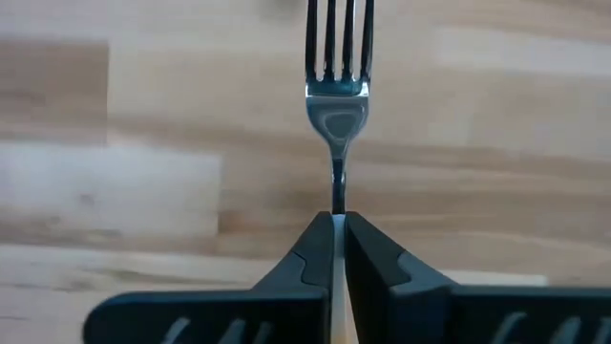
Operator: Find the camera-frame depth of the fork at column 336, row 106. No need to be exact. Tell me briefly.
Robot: Somewhere near 10 cm.
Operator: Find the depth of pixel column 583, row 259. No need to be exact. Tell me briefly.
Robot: Somewhere near 14 cm.
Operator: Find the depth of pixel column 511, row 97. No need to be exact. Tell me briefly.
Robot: Somewhere near 13 cm.
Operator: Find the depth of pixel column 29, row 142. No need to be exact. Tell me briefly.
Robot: Somewhere near 13 cm.
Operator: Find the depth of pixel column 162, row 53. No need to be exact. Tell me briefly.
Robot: Somewhere near 13 cm.
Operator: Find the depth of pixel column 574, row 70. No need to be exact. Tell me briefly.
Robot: Somewhere near 13 cm.
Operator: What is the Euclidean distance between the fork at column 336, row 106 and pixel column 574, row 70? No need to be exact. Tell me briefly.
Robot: My estimate is 11 cm.
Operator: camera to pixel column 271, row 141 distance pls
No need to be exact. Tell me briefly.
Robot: Maybe 13 cm.
